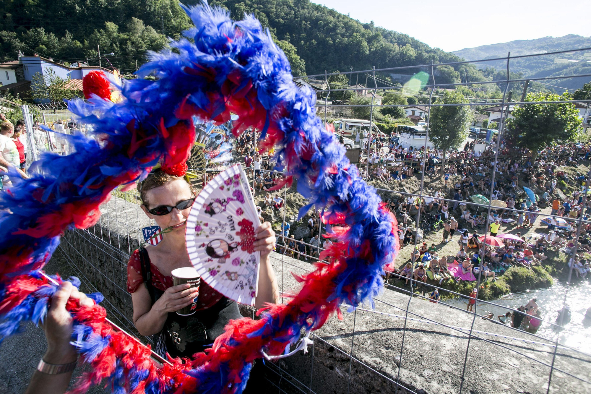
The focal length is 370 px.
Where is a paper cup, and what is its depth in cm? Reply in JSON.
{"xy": [190, 280], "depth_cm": 103.6}
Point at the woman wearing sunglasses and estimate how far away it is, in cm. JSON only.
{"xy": [171, 257], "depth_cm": 119.1}
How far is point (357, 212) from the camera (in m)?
0.84
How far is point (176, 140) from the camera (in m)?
0.74
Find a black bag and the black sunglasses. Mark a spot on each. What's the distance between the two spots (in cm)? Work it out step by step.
Black bag: pixel (191, 324), depth ≈ 111.2 cm
Black sunglasses: pixel (169, 208), depth ≈ 111.4 cm
Difference across the image ≈ 35.2 cm
Depth difference = 111.4 − 111.2 = 0.2 cm
Distance = √(difference across the image² + depth difference²) = √(35.2² + 0.2²) = 35.2 cm
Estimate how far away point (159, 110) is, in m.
0.71
